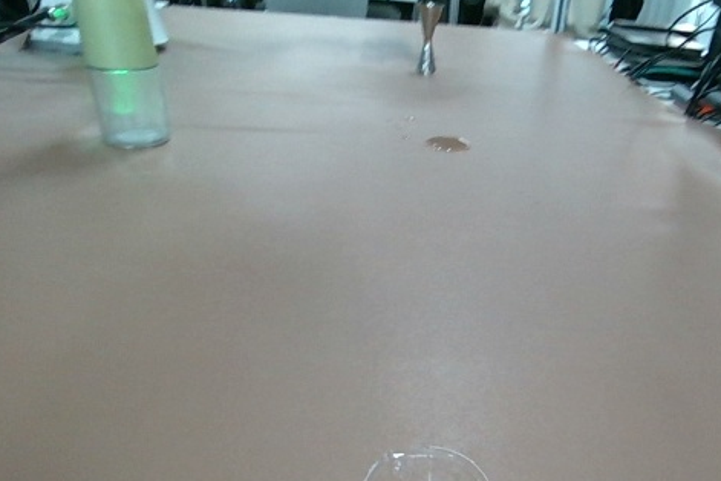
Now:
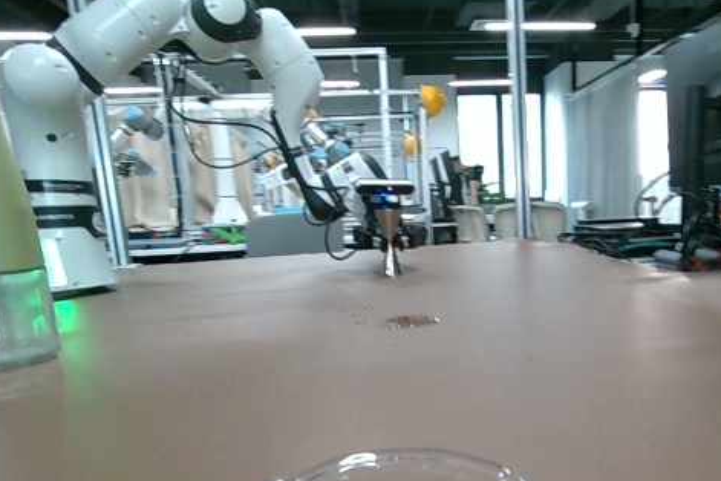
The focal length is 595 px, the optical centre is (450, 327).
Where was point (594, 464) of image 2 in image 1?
[562, 295]
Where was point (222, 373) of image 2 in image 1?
[309, 179]
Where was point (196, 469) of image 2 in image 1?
[323, 263]
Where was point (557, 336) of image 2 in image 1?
[562, 180]
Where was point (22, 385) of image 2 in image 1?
[160, 169]
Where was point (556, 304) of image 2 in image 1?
[568, 141]
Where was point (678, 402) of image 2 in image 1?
[628, 257]
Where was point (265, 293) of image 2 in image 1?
[312, 79]
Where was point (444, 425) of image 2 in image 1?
[474, 252]
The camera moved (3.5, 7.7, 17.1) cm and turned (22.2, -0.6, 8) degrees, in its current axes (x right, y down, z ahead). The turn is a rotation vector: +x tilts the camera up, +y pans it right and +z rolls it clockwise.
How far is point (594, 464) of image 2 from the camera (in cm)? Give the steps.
Match in image 1: (562, 295)
Lens distortion: small
With the camera's turn undone = (562, 295) rotated by (-22.2, 0.6, -8) degrees = (585, 515)
Parallax in y = 515 - 464 = 51 px
Pixels from centre = 515 - 327 = 188 px
Depth = (focal length · move down - pixels from centre · move ahead) / parallax = (595 · 7.7 - 188 · 17.1) / 51 = (4581.5 - 3214.8) / 51 = 1366.7 / 51 = 26.8 cm
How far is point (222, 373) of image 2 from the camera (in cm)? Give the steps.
Match in image 1: (309, 179)
Lens distortion: small
With the camera's turn undone = (309, 179) rotated by (-22.2, 0.6, -8) degrees = (315, 433)
Parallax in x = 315 - 222 = 93 px
Pixels from centre = 315 - 450 = -135 px
Depth = (focal length · move right - pixels from centre · move ahead) / parallax = (595 · 3.5 - (-135) · 17.1) / 93 = (2082.5 - (-2308.5)) / 93 = 4391 / 93 = 47.2 cm
